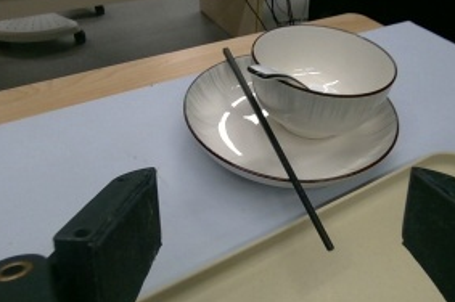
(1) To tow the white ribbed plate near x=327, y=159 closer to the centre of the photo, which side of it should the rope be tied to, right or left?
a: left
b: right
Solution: a
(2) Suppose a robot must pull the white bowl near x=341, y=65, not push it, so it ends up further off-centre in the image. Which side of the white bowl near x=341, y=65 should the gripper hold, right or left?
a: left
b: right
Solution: b
